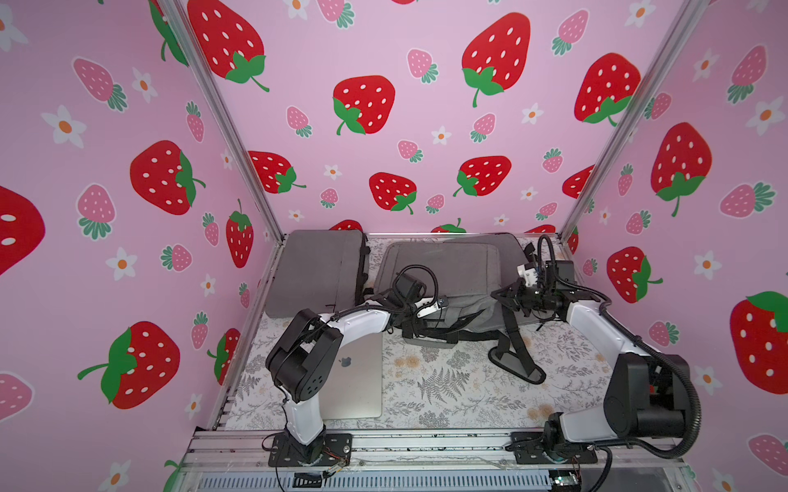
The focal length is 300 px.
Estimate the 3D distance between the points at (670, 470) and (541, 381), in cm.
32.8
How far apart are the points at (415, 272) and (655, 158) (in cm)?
72.5
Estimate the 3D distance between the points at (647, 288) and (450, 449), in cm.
70.2
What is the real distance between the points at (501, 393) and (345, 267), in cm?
66.6
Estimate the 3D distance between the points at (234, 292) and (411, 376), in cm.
63.2
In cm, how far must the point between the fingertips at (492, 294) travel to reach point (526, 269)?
11.8
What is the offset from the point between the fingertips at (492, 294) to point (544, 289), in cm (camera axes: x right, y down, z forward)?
10.1, -2.3, -10.8
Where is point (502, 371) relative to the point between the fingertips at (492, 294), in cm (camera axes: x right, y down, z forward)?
3.4, 23.0, 0.8
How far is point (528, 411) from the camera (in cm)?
81.9
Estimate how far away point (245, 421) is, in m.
0.81
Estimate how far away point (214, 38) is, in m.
0.76
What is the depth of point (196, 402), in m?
0.79
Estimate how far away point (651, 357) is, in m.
0.46
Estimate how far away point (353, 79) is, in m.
0.83
